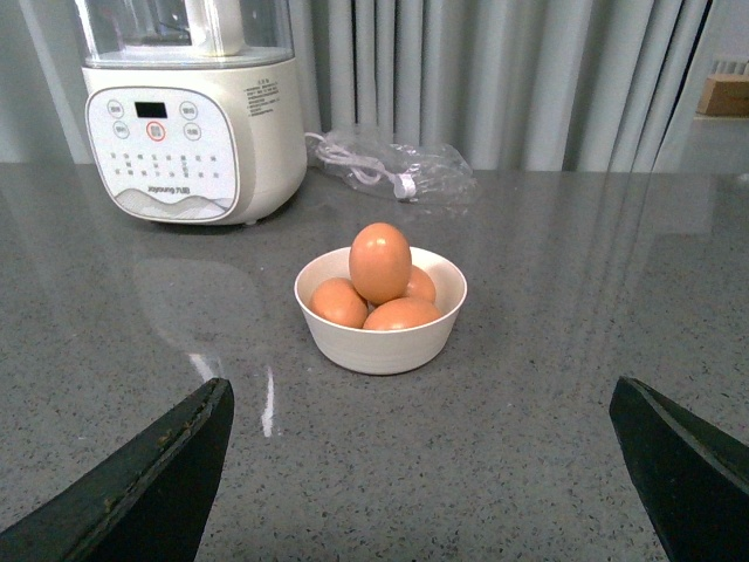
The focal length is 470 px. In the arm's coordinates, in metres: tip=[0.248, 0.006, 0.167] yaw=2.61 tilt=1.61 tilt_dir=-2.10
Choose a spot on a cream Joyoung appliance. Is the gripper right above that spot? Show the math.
Cream Joyoung appliance: pixel (193, 153)
Going straight down, the gripper lands: below the image
Gap right in the image ≈ -0.188 m
Gap up in the image ≈ 0.379 m
Image right, in the arm's axes = (cos(yaw), sin(yaw)) = (cos(2.61), sin(2.61)) = (-0.862, 0.507)
Image up, in the arm's axes = (-sin(yaw), cos(yaw)) = (-0.507, -0.862)
Move = gap right × image right + gap up × image up = -0.188 × (-0.862, 0.507) + 0.379 × (-0.507, -0.862) = (-0.030, -0.422) m
Target = tip + move = (0.248, 0.006) + (-0.030, -0.422) = (0.218, -0.416) m
Distance to move = √((-0.030)² + (-0.422)²) = 0.423 m
Lined up (within 0.02 m)? 0.423 ≥ 0.02, so no
